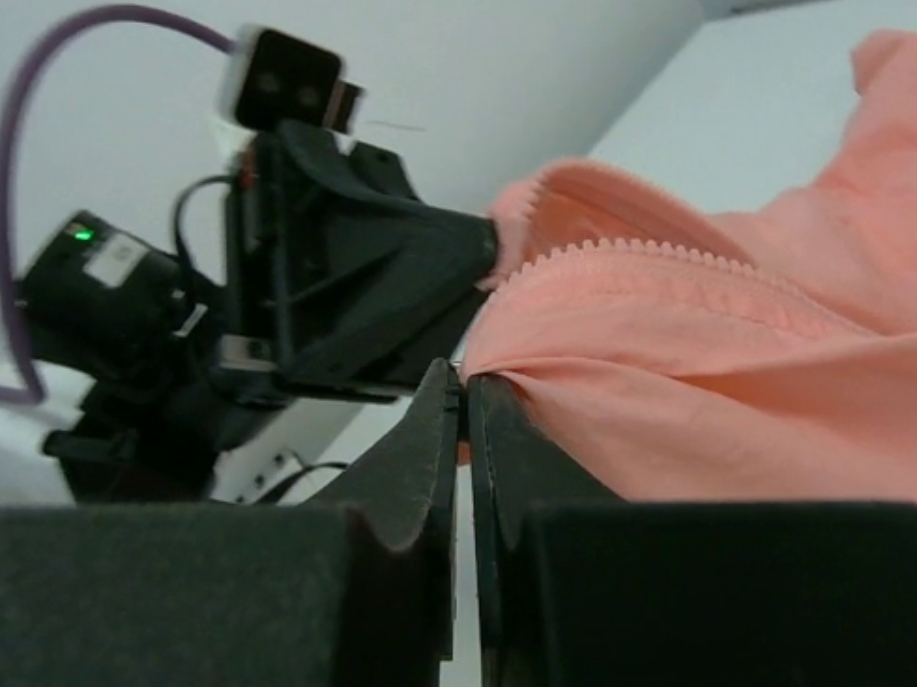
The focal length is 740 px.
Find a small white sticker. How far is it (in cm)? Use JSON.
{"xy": [118, 257], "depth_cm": 29.4}
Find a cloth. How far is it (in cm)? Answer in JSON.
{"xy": [854, 291], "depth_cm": 35.8}
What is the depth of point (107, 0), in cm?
69.1
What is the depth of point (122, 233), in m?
0.302
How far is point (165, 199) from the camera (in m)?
0.745
